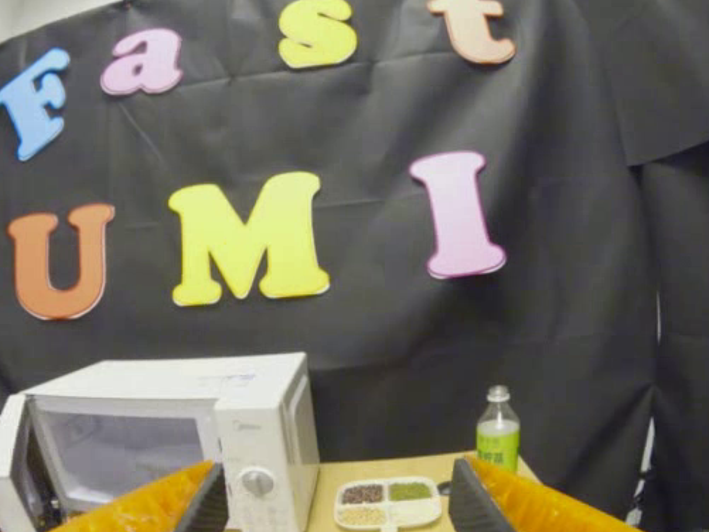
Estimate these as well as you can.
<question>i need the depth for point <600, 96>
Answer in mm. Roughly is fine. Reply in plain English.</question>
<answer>Somewhere near 866 millimeters.</answer>
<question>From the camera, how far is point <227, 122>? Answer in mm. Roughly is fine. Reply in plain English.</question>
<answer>Point <227, 122> sits about 972 millimeters away.</answer>
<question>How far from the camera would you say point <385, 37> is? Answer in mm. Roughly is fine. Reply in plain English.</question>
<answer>Approximately 956 millimeters.</answer>
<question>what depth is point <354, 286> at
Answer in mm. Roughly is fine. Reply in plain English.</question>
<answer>It's about 920 millimeters away.</answer>
